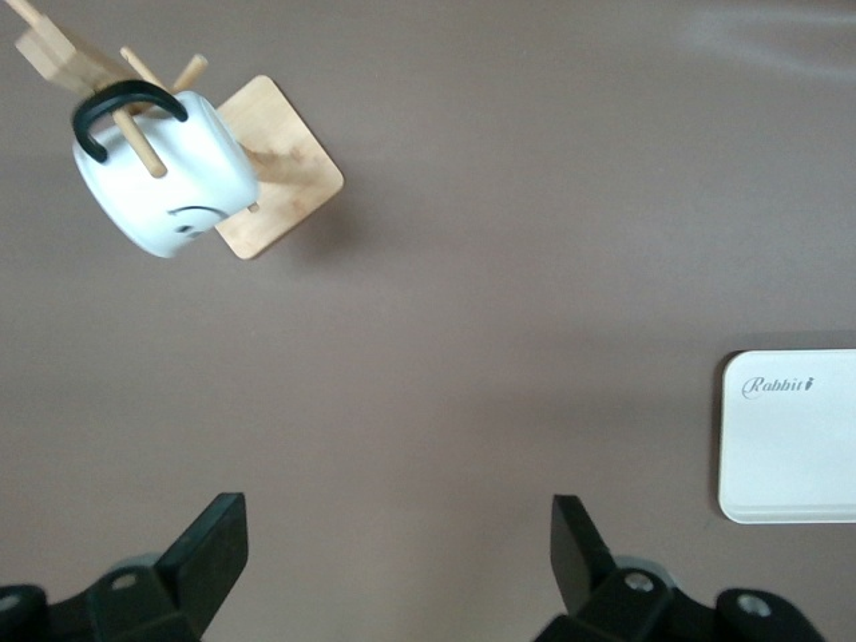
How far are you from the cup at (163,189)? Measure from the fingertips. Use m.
0.274 m

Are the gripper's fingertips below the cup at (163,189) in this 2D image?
yes

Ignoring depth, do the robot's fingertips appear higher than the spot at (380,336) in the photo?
no

